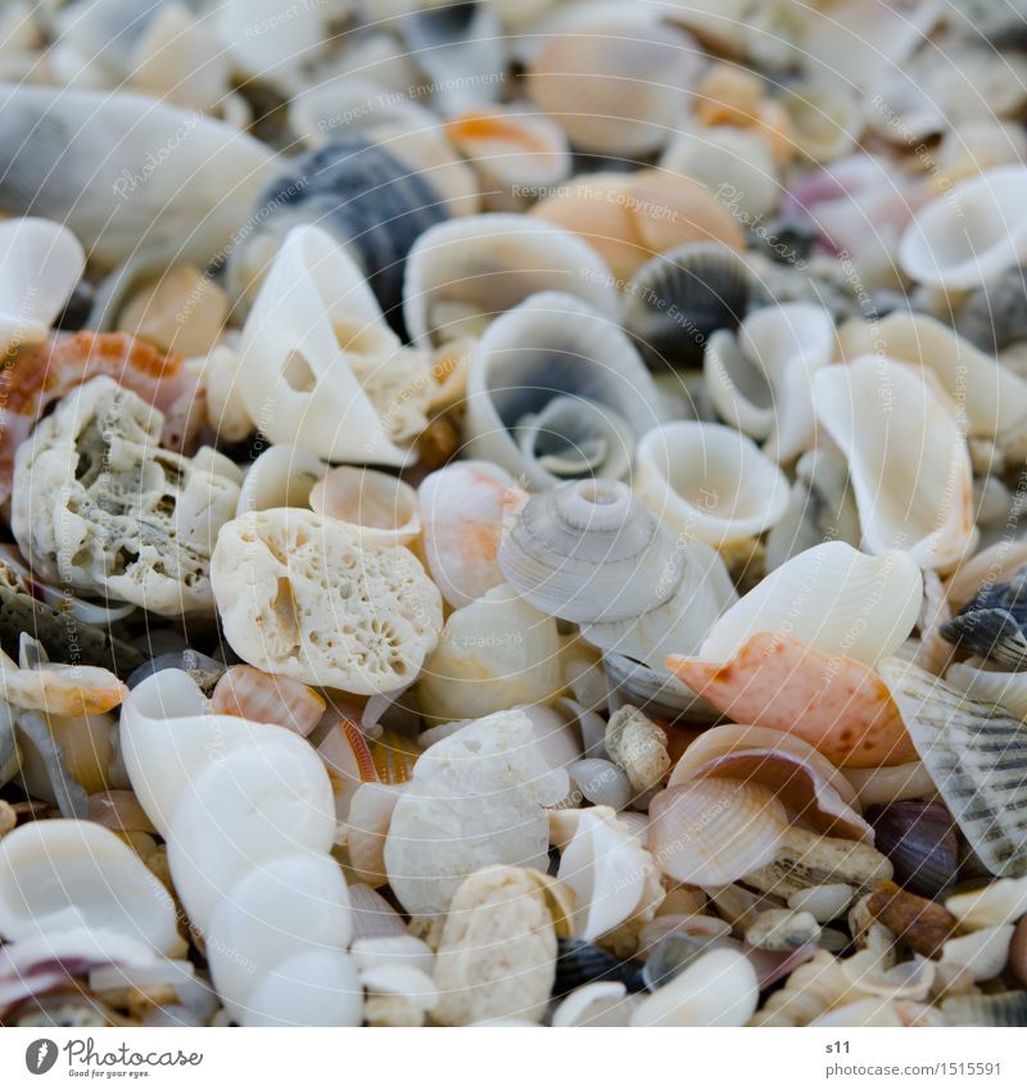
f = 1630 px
**Which object lies further away from the lens, the tan shell at x=496, y=950 or the spiral seashell at x=557, y=393?**
The spiral seashell

**More than 2.7 centimetres wide: is that true of the white seashell at x=319, y=354? Reply YES or NO.**
NO

**Before I do anything, I need to know how wide the spiral seashell at x=557, y=393 is.**
Approximately 1.7 centimetres

